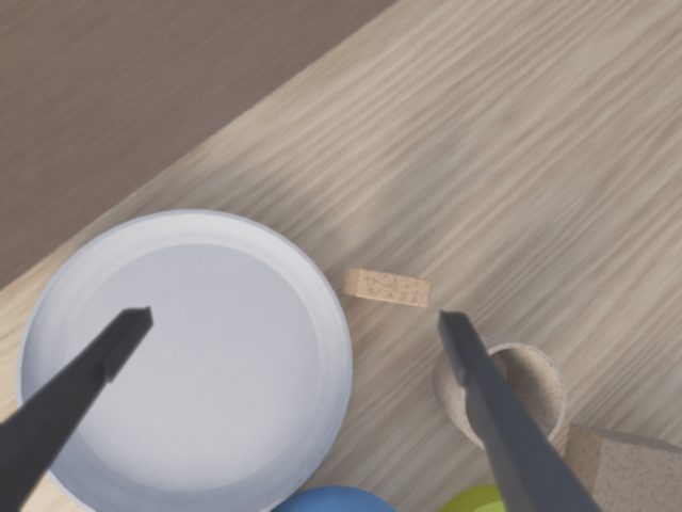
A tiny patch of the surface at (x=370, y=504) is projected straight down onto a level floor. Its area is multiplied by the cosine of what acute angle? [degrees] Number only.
88

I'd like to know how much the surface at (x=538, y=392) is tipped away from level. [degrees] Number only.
87

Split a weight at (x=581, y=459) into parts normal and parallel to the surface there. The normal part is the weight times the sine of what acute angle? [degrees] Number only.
0

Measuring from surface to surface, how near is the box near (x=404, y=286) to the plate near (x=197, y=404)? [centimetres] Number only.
0.7

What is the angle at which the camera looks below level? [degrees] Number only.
81

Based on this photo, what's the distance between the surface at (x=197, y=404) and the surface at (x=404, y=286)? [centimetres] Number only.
15.8

